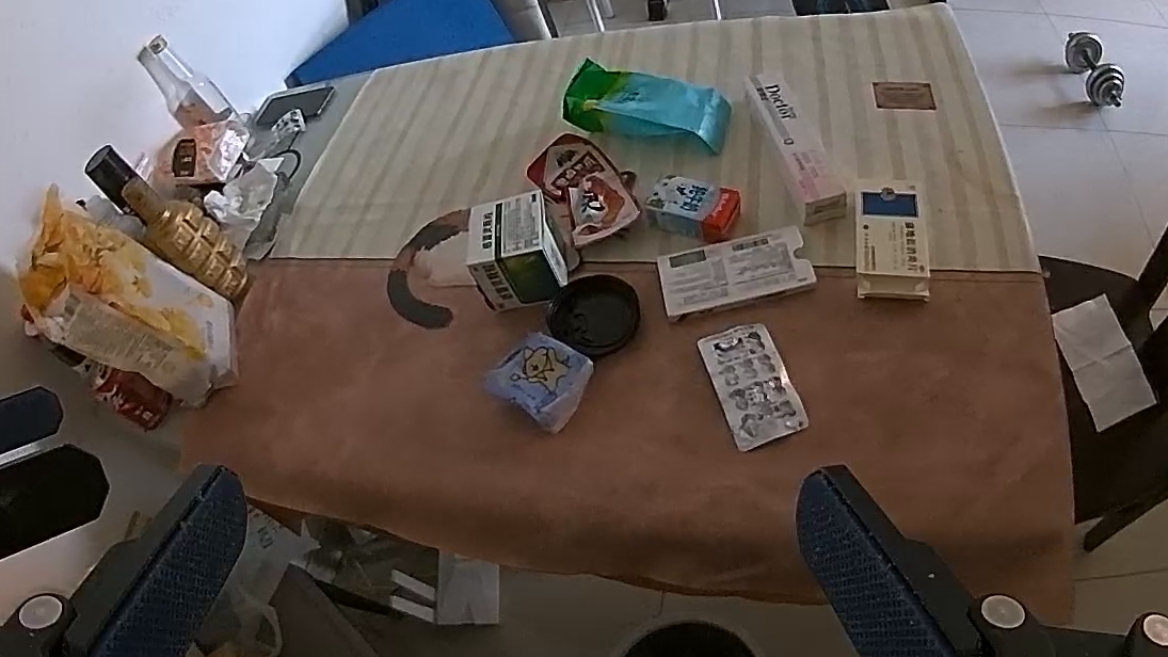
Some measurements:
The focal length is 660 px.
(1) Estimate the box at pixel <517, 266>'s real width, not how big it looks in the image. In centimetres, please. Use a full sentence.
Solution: The physical width of the box at pixel <517, 266> comes out to 8.9 centimetres.
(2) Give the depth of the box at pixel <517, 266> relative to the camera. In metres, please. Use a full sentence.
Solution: The box at pixel <517, 266> is at a depth of 0.627 metres.
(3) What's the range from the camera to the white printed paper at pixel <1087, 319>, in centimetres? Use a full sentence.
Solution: Seen from the camera, the white printed paper at pixel <1087, 319> lies at a depth of 72.2 centimetres.
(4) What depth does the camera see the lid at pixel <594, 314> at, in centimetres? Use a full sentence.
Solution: The distance between the lens and the lid at pixel <594, 314> is 63.5 centimetres.
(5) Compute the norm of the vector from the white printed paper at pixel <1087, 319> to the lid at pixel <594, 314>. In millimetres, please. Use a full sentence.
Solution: The segment joining the white printed paper at pixel <1087, 319> and the lid at pixel <594, 314> has a length of 775 millimetres.
